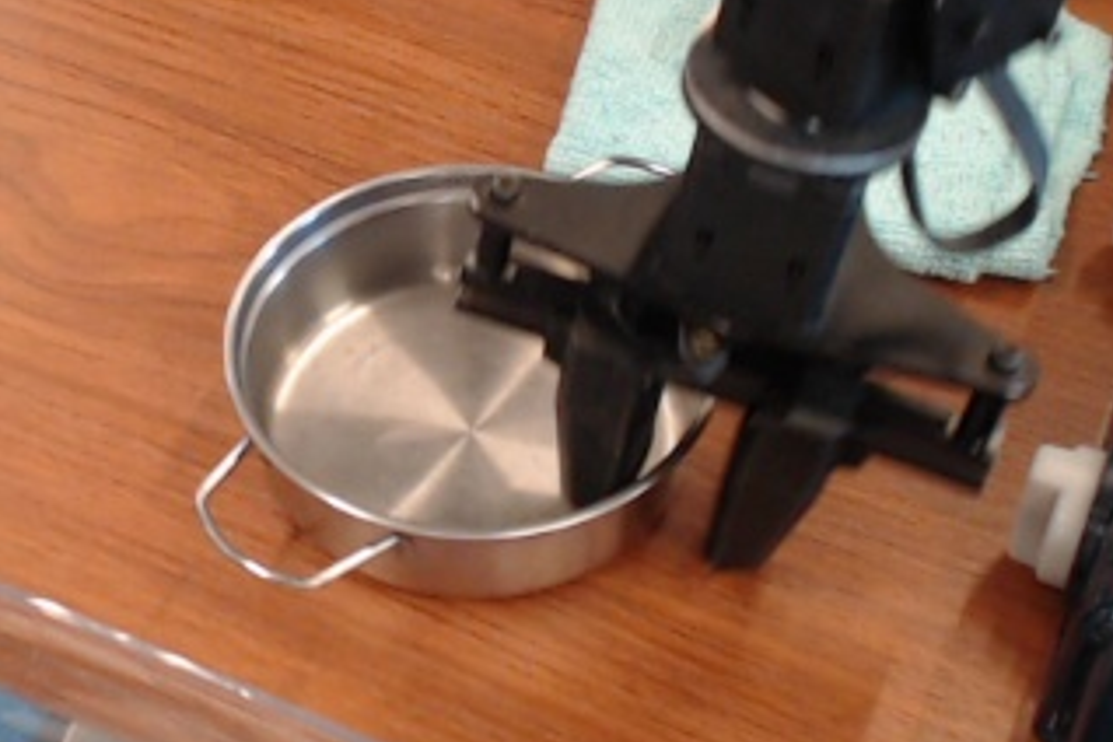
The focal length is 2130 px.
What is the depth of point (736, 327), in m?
0.36
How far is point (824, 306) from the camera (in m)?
0.37
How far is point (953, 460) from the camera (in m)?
0.38
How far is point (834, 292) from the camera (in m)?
0.37
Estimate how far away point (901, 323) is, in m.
0.37
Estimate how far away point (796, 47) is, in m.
0.33
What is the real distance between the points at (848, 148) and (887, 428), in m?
0.07
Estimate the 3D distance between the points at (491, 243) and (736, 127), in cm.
7.0
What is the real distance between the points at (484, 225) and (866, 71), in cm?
8.9
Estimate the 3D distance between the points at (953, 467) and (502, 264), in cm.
8.9
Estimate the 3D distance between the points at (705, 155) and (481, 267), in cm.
6.1
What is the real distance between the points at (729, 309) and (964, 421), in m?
0.05
